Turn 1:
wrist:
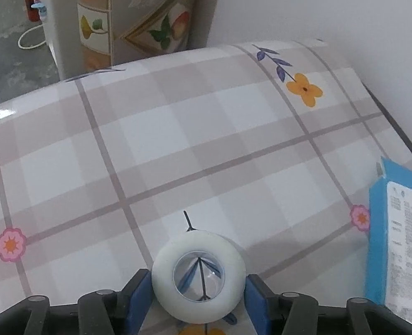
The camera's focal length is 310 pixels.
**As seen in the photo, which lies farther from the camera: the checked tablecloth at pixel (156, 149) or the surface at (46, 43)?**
the surface at (46, 43)

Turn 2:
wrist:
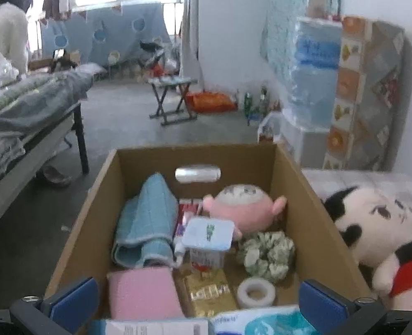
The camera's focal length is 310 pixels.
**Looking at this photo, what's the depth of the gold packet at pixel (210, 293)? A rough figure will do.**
34 cm

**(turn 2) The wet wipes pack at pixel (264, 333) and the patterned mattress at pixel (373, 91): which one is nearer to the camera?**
the wet wipes pack

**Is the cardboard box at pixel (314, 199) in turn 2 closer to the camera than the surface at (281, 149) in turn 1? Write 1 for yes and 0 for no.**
0

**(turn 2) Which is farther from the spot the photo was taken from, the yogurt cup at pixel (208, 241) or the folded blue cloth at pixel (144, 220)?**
the folded blue cloth

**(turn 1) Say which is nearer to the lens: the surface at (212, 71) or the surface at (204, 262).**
the surface at (204, 262)

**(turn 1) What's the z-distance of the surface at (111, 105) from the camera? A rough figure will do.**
21 cm

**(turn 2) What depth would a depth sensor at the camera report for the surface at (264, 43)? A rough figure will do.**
239 cm

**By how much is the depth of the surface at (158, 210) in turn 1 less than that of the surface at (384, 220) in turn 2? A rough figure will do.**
15 cm

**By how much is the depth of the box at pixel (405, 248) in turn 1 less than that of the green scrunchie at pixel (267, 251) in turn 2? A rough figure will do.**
24 cm

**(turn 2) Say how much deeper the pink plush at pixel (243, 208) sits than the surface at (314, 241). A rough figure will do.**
9 cm

